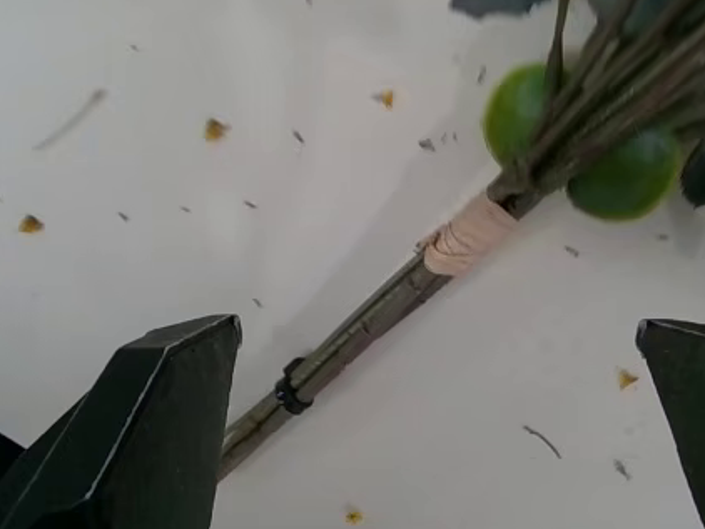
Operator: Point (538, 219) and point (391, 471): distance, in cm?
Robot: about 9.7 cm
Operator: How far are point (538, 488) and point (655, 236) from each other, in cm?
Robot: about 8.7 cm
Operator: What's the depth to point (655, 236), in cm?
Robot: about 17.6 cm
